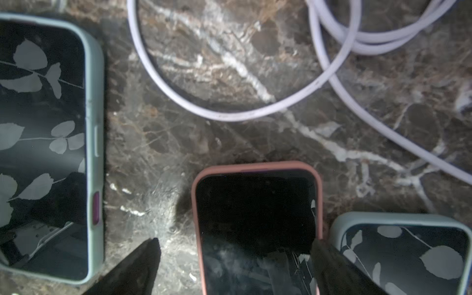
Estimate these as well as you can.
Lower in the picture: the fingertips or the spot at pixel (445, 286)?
The spot at pixel (445, 286).

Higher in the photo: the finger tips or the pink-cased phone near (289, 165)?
The pink-cased phone near (289, 165).

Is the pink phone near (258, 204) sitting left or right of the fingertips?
Right.

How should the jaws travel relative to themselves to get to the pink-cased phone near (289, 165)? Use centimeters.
Right by 3.1 cm, up by 3.9 cm, forward by 1.9 cm.

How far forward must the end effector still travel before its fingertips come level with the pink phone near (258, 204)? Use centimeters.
1.2 cm.

